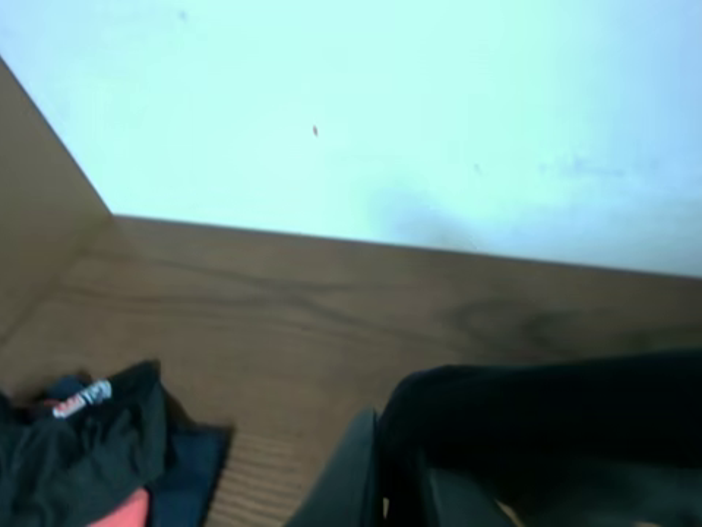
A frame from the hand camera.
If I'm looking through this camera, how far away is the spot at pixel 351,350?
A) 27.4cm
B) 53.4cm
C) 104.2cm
B
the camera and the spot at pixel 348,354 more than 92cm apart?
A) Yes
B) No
B
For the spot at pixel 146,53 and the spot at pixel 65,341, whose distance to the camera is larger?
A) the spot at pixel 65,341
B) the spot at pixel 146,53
A
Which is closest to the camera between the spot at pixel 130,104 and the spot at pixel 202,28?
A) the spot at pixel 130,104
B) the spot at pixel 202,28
B
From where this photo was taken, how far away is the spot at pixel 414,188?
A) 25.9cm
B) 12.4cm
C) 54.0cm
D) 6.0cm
C
